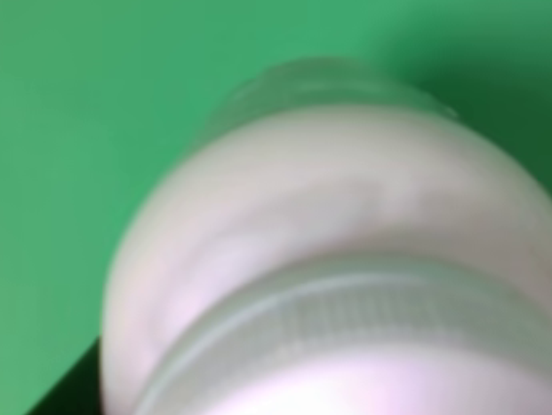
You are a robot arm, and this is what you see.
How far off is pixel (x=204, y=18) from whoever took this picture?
I'd estimate 31.2 cm.
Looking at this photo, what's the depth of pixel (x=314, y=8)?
Pixel (x=314, y=8) sits about 31.3 cm away.
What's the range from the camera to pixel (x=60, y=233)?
Depth: 32.2 cm.
